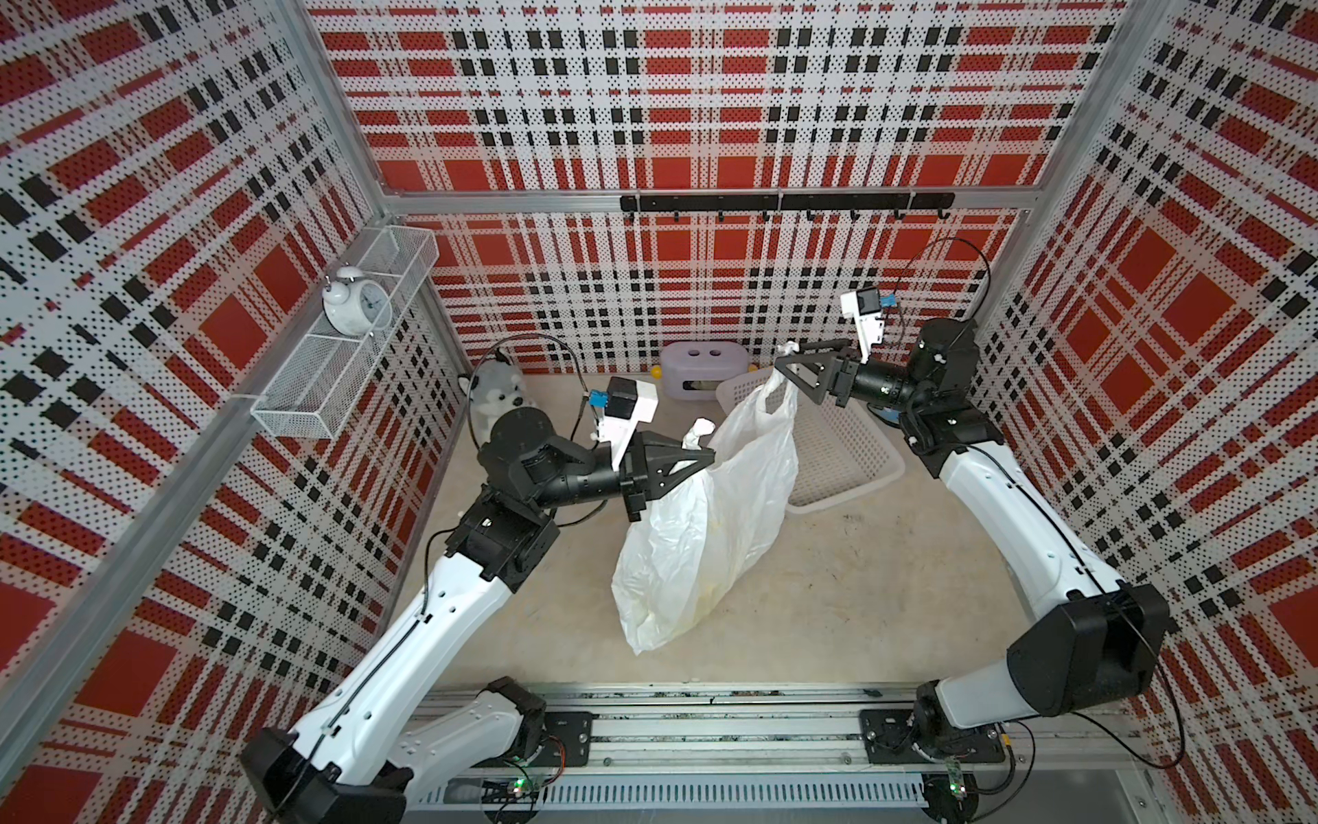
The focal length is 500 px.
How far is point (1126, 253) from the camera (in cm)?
76.7
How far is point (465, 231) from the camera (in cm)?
97.4
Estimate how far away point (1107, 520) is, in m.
0.805
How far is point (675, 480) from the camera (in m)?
0.552
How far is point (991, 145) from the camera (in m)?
0.863
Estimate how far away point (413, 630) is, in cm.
43.0
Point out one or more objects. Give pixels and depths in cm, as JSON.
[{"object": "white wire mesh shelf", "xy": [311, 395], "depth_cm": 69.2}, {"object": "metal base rail", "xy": [706, 753], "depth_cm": 74.3}, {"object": "white alarm clock", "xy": [356, 305], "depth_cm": 70.8}]
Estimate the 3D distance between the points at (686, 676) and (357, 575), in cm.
58.2
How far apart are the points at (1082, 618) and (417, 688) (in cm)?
55.7
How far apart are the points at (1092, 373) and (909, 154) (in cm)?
48.0
